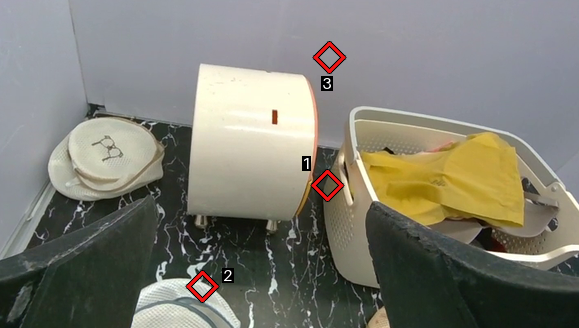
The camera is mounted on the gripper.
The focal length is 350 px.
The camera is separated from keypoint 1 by 68.6 centimeters.
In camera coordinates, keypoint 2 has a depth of 49.2 centimeters.
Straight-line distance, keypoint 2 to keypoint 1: 30.6 centimeters.
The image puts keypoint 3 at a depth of 71.7 centimeters.
